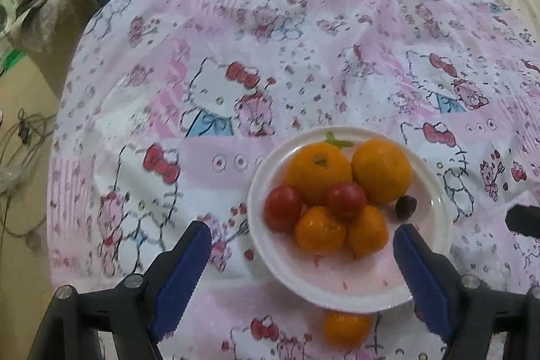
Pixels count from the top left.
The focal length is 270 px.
In this image, is the red tomato at [283, 202] narrower than 6 cm? Answer yes or no.
yes
how far away is the small orange at [317, 166] from the camera in this shot
In cm, please. Just the number.
23.2
